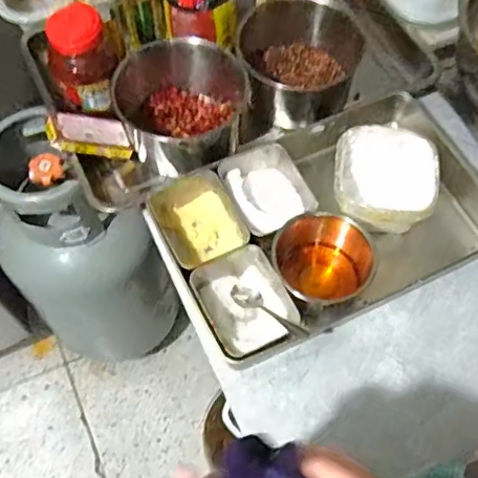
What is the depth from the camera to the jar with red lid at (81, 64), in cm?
87.1
